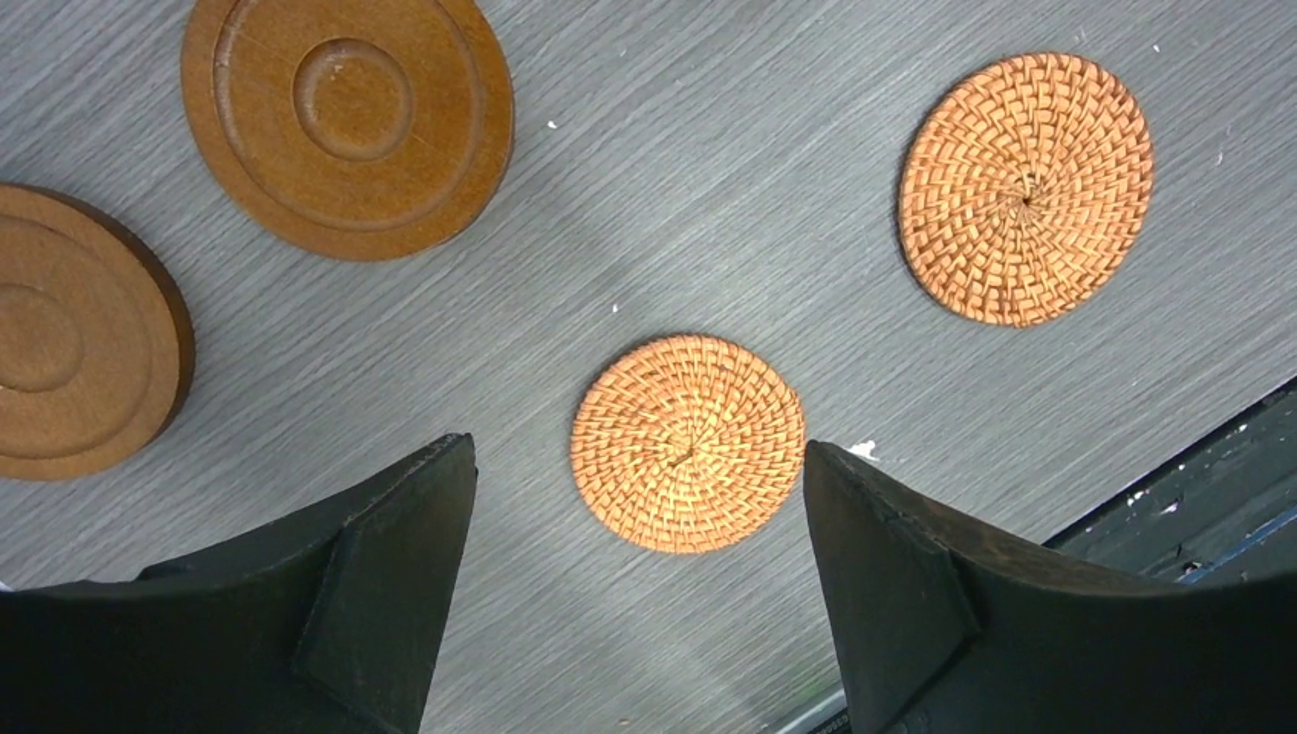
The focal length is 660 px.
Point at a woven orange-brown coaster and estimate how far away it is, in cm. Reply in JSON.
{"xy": [1028, 167], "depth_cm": 26.3}
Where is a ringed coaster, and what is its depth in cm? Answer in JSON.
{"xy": [349, 92], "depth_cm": 23.1}
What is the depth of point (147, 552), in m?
0.27
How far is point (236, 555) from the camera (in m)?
0.08
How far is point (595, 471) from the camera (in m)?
0.28
